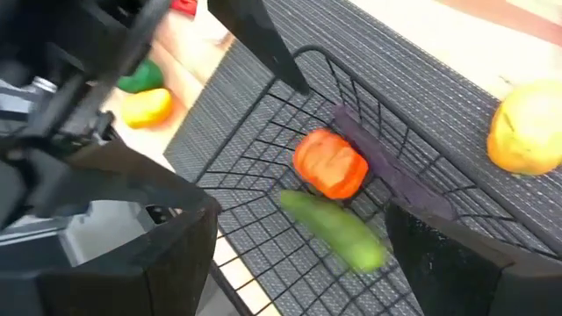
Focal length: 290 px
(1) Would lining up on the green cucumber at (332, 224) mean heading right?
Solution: Yep
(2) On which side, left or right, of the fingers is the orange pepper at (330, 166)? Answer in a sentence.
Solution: Relative to my fingers, the orange pepper at (330, 166) is on my right.
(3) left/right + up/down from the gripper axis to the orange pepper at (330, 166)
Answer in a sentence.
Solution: To line the gripper up with the orange pepper at (330, 166) in its own frame, it should move 42 mm to the right and 53 mm down.
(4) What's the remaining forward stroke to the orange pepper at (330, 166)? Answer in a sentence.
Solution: The approach-axis offset between the TCP and the orange pepper at (330, 166) is 174 mm.
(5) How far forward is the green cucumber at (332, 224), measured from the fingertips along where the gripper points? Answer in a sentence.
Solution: Depth-wise, along the approach, the green cucumber at (332, 224) lies in front of the fingers by 139 mm.
